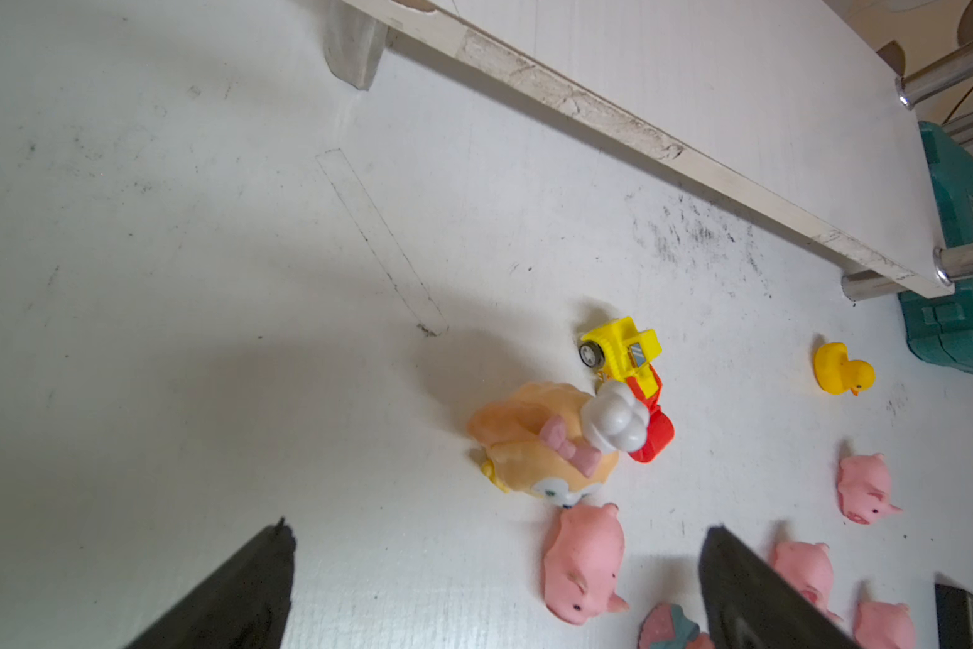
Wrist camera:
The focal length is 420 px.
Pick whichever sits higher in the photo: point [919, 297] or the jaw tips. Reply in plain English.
Point [919, 297] is higher in the photo.

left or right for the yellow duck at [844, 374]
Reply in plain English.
Easy: right.

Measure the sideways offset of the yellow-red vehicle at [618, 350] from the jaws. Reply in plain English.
Estimate: 6.2cm to the right.

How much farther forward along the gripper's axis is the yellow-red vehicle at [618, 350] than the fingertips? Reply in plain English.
12.0cm in the pointing direction.

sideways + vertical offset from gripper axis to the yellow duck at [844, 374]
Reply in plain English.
Go 26.8cm to the right and 9.9cm down.

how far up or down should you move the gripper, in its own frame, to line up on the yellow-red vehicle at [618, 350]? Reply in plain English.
It's 2.5cm down.

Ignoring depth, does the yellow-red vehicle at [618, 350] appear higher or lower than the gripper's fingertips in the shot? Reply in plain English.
The yellow-red vehicle at [618, 350] is higher in the shot.

